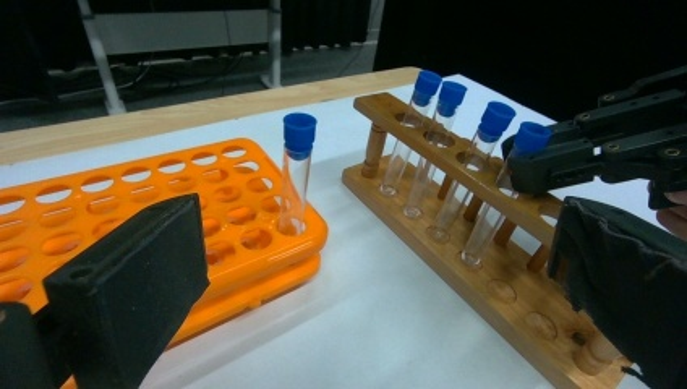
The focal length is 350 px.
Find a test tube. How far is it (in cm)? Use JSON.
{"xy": [298, 122], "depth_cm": 17.3}
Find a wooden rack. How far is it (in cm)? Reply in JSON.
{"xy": [509, 290], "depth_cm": 24.0}
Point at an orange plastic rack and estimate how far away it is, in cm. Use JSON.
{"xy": [60, 211], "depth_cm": 20.2}
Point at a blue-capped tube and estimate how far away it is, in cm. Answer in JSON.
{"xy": [533, 135], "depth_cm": 18.7}
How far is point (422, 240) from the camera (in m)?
0.266
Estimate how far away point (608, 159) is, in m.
0.173
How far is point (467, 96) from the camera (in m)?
0.535
